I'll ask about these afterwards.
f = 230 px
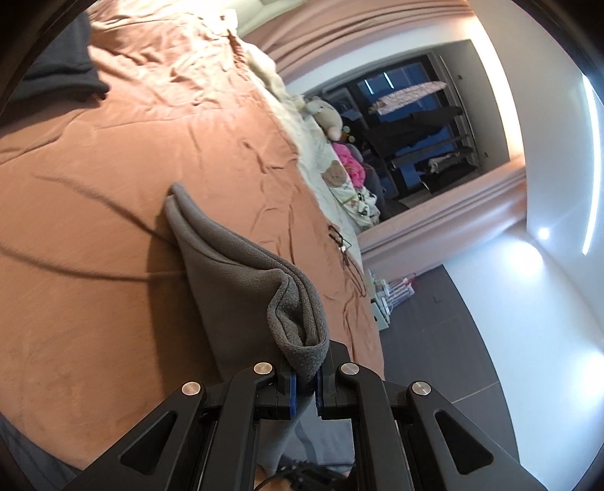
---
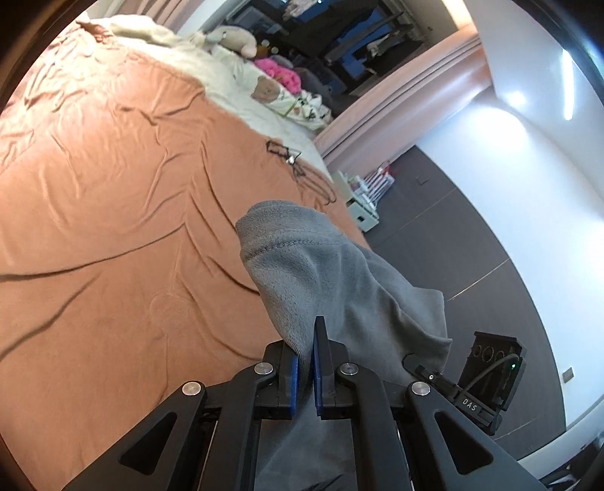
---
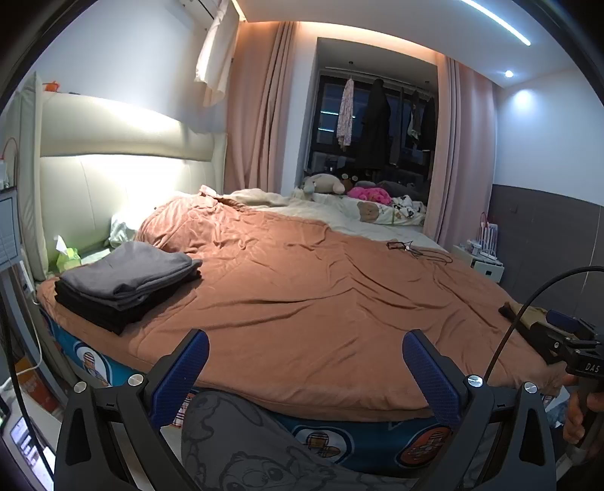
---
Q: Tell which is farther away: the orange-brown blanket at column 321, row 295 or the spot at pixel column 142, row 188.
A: spot at pixel column 142, row 188
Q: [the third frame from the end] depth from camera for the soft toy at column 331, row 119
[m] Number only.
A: 1.45
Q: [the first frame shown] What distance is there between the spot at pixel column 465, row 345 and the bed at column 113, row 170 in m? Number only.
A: 2.11
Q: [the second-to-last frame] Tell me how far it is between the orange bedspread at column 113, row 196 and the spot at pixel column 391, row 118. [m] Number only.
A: 1.87
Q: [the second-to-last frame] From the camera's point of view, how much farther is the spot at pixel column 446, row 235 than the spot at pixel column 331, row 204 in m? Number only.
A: 0.56
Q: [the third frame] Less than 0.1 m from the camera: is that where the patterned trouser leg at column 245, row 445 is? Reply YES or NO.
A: NO
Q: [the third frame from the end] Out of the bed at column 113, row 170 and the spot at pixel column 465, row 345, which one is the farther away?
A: spot at pixel column 465, row 345
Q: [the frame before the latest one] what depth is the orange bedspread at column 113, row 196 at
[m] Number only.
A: 0.27
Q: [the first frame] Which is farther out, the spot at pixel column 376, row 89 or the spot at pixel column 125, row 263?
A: spot at pixel column 376, row 89
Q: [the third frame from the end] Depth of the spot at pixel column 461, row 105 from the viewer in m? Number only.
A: 1.58
